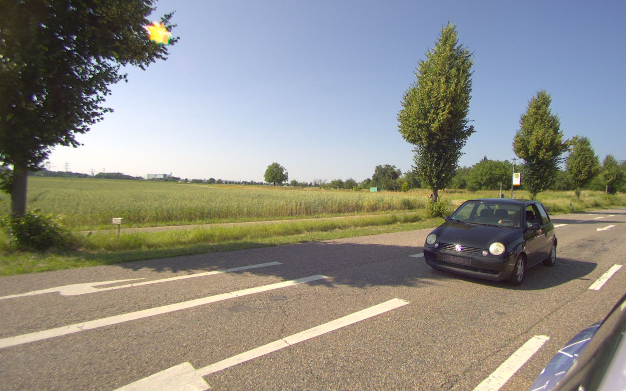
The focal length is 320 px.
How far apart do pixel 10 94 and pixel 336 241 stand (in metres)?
8.35

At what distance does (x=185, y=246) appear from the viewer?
29.7 ft

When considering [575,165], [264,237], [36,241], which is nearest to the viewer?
[36,241]

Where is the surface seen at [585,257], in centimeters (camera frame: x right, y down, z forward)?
(687, 157, 802)

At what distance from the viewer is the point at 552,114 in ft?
103

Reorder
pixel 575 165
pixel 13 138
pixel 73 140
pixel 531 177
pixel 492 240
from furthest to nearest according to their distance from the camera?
pixel 575 165 → pixel 531 177 → pixel 73 140 → pixel 13 138 → pixel 492 240

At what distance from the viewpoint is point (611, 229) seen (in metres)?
14.3

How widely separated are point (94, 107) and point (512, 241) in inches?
403

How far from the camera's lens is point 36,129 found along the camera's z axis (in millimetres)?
7083

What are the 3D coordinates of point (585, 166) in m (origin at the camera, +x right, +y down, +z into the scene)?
(38.33, -3.33, 44.82)

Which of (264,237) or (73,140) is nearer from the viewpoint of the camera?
(73,140)

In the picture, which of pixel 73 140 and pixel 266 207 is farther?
pixel 266 207

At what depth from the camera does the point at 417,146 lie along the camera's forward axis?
19.3 meters

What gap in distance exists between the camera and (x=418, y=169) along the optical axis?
19.8 meters

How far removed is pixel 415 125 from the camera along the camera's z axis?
19003 millimetres

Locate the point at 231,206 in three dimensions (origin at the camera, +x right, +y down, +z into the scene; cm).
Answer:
(-410, 72, 1701)

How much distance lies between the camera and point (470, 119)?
1807cm

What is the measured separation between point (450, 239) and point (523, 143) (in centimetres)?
3192

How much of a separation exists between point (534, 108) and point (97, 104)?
120 ft

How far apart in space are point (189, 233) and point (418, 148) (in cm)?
1416

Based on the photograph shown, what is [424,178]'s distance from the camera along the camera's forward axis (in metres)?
19.9

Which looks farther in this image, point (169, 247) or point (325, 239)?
point (325, 239)

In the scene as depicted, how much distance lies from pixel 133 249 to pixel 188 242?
5.10 feet
